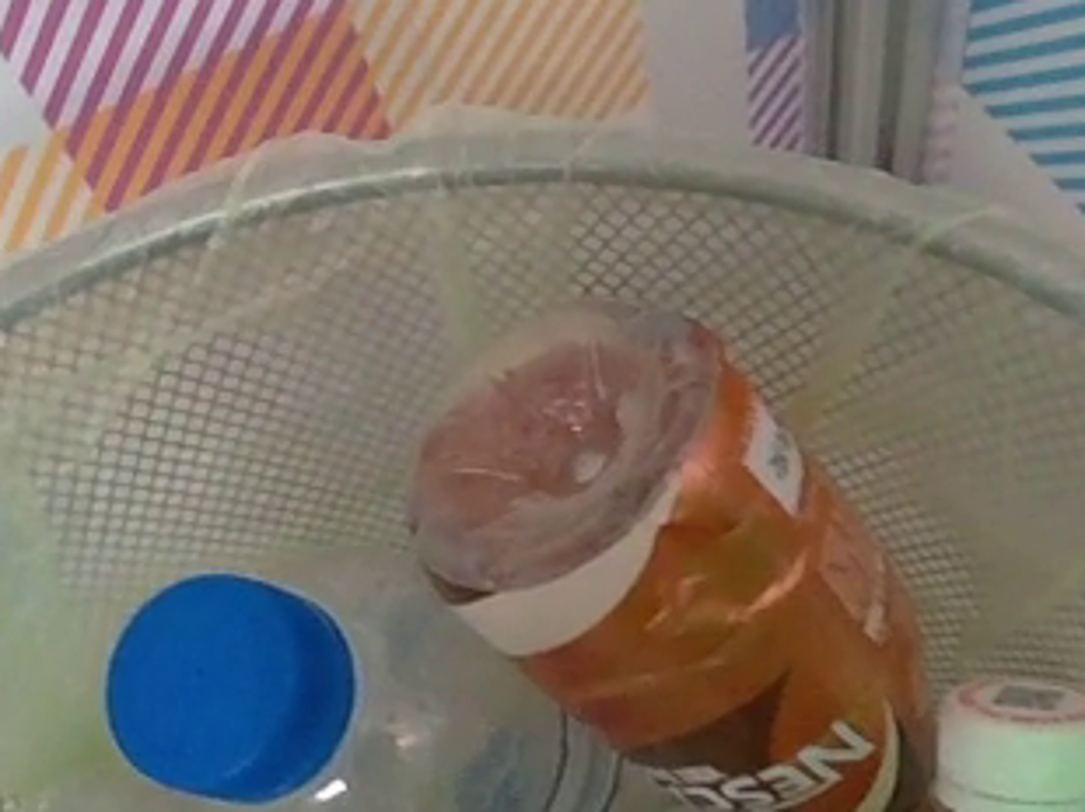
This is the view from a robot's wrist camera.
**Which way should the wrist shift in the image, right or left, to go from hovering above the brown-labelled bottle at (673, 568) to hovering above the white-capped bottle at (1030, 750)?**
right

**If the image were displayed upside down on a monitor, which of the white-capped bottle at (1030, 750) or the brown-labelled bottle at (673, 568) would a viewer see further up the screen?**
the white-capped bottle

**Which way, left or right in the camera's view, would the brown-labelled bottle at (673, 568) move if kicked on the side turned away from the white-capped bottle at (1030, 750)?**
right

